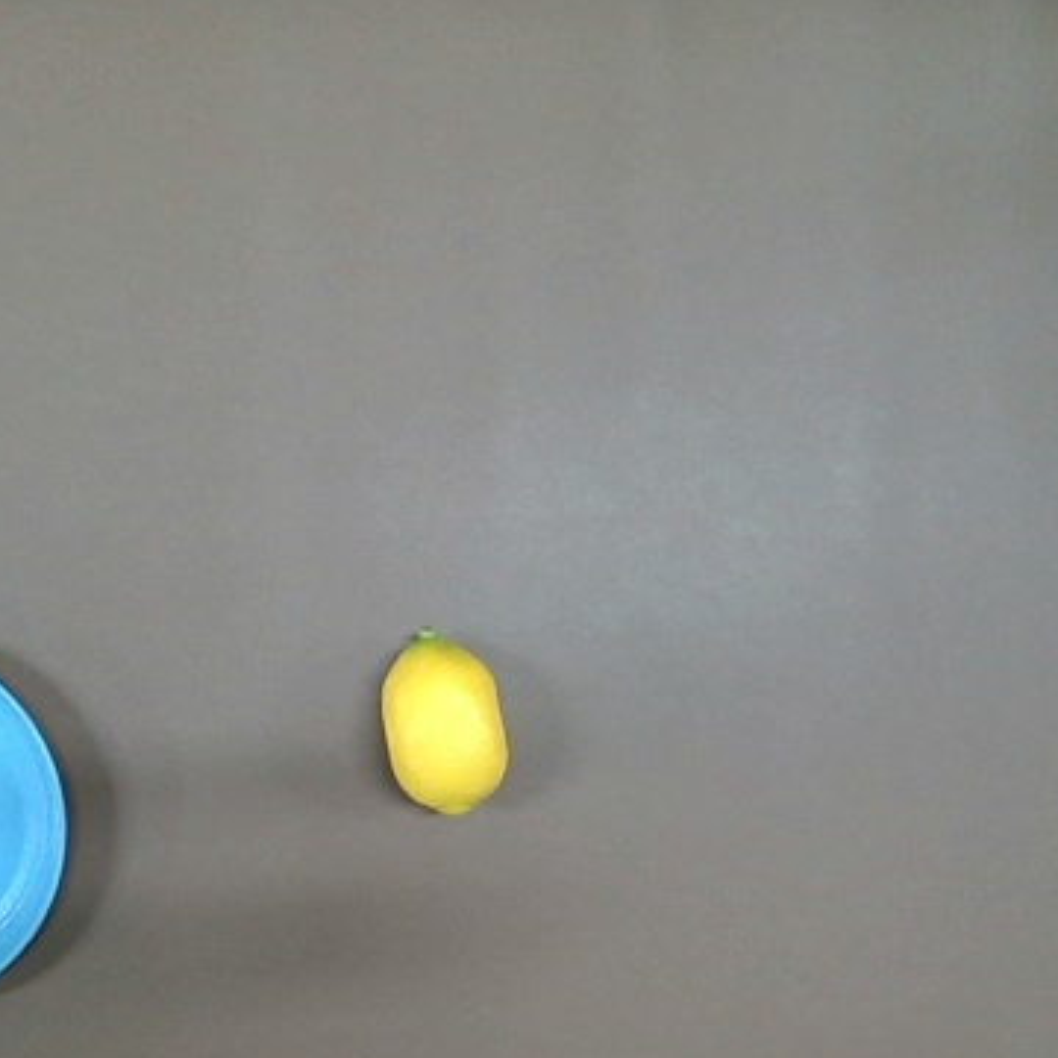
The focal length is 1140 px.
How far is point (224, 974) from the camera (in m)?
0.608
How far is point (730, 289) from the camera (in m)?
0.589
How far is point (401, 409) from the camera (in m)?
0.590
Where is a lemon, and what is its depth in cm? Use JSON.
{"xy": [445, 733], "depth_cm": 54.4}
